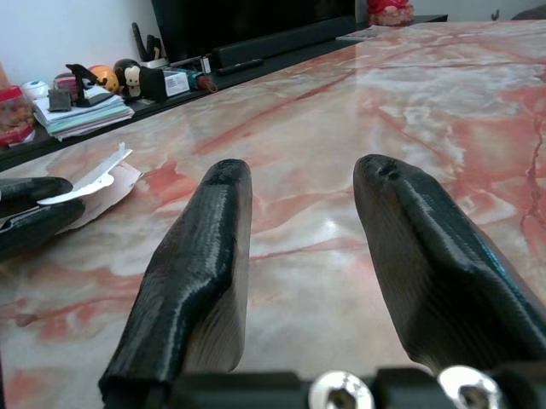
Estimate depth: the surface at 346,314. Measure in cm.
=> That's 15.3 centimeters.
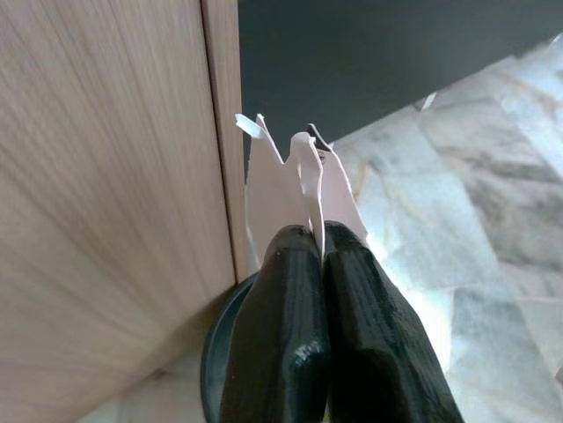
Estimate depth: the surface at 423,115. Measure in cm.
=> That's 106.5 centimeters.
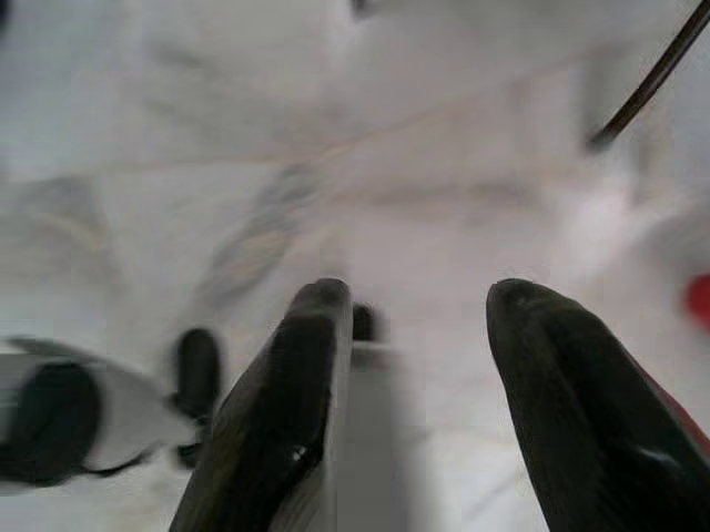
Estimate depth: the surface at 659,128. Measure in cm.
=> That's 69.4 centimeters.
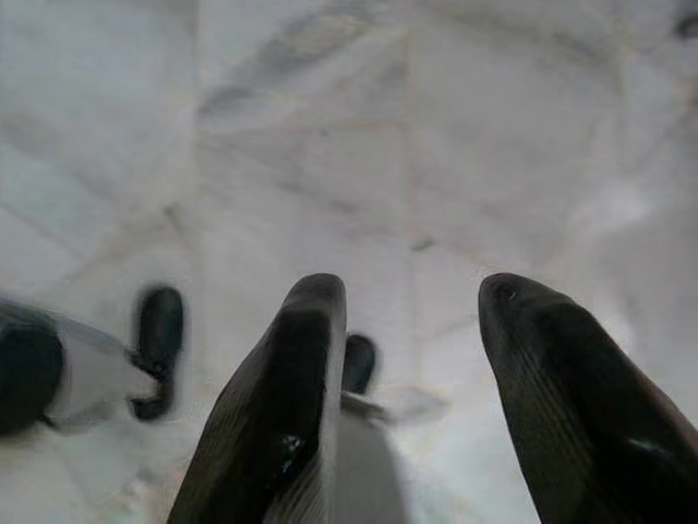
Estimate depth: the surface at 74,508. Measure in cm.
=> That's 65.1 centimeters.
